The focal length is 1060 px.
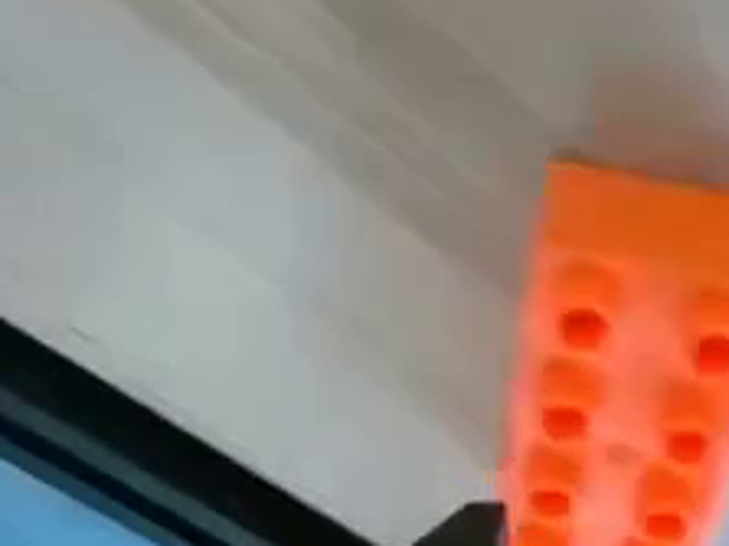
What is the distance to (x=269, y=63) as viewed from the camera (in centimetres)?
15.3

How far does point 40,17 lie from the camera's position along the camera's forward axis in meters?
0.159

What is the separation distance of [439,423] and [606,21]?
0.265 feet

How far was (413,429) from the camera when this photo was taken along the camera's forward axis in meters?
0.189

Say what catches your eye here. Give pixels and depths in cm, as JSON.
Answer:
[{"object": "orange block", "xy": [645, 380], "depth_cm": 14.1}]

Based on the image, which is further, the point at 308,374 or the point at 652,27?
the point at 308,374

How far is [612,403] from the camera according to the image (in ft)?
0.472

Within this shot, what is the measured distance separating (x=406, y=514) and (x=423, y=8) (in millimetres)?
103

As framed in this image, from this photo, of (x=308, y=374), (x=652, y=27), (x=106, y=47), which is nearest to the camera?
(x=652, y=27)

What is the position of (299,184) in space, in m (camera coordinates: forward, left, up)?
(0.164, 0.009, 0.013)

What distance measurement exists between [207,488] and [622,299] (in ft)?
0.333

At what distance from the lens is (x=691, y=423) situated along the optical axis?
5.61 inches

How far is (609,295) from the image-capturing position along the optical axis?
0.136 metres

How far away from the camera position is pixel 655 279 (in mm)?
135

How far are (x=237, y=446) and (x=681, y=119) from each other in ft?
0.349

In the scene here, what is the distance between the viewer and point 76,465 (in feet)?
0.683

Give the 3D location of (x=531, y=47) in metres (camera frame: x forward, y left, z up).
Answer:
(0.139, -0.022, 0.029)
